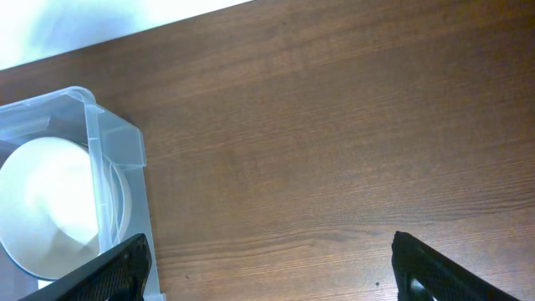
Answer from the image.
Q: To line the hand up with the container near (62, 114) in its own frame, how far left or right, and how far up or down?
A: left 11.4 in and down 1.6 in
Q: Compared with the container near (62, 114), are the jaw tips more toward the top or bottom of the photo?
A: bottom
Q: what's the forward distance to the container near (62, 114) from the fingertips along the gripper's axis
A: 11.6 in
